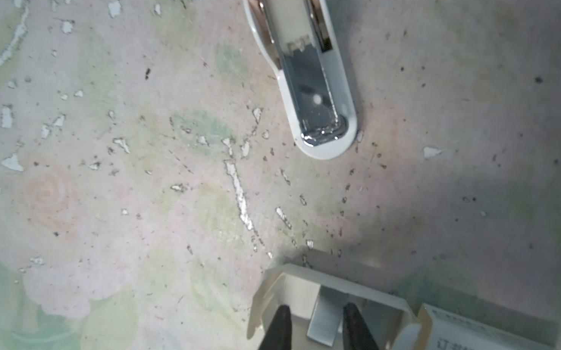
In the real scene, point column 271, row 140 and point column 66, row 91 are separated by 0.117m, point to point.
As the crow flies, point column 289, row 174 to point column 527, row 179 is 0.096m.
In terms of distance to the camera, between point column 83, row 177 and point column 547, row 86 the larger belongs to point column 83, row 177.
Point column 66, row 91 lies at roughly 0.152m from the camera.
